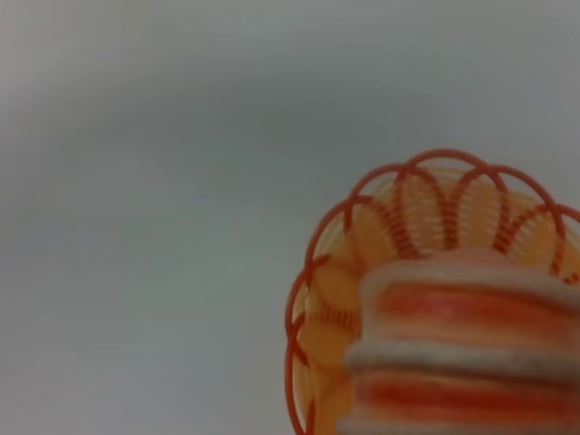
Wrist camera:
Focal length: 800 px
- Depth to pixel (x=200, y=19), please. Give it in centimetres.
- From the viewpoint of this photo, pixel (x=200, y=19) is 39 cm away.
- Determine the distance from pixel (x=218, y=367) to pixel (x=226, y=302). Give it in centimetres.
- The real-world distance between pixel (x=218, y=367) and pixel (x=226, y=302) is approximately 3 cm.
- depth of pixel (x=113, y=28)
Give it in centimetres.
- The distance from the camera to pixel (x=113, y=28) is 39 cm.
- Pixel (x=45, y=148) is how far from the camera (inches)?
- The camera sees pixel (x=45, y=148) at a depth of 14 in.
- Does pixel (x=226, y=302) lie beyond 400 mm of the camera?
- Nope
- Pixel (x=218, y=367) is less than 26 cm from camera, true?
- Nope
